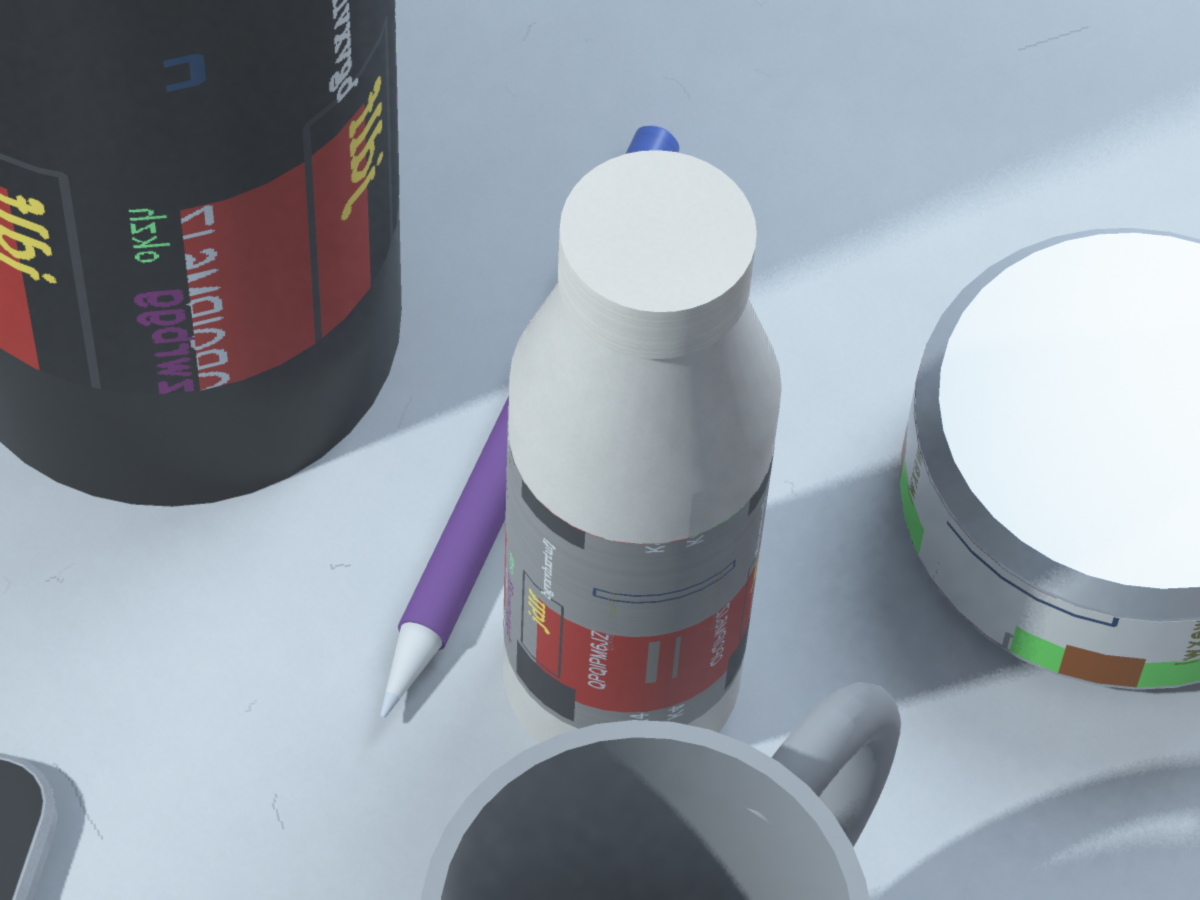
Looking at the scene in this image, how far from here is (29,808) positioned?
25.41 inches

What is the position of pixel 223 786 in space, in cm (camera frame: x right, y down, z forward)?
(-6.8, 6.1, 65.8)

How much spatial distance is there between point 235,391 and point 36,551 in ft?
0.180

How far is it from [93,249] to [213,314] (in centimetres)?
2.9

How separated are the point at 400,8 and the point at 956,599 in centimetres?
17.9

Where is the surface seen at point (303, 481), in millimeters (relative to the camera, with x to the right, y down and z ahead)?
(-57, 6, 692)

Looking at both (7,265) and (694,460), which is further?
(7,265)

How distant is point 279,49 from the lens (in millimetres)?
584

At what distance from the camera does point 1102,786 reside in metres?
0.664

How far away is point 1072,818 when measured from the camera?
661 millimetres

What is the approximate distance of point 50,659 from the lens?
67.1 centimetres

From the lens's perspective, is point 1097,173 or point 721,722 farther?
point 1097,173

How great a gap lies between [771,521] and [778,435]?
0.019m

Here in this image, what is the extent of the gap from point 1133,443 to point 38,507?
20.5 centimetres

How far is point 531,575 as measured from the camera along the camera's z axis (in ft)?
2.024

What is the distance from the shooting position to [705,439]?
1.880ft

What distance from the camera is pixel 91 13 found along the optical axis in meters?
0.561

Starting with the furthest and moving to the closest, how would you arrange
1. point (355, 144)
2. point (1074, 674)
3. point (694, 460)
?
point (1074, 674), point (355, 144), point (694, 460)

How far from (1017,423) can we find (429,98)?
0.151m

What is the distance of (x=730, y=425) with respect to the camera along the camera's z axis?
575 millimetres

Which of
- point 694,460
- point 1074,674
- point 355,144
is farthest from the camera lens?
point 1074,674

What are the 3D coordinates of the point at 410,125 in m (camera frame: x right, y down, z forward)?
(-0.038, -0.066, 0.737)
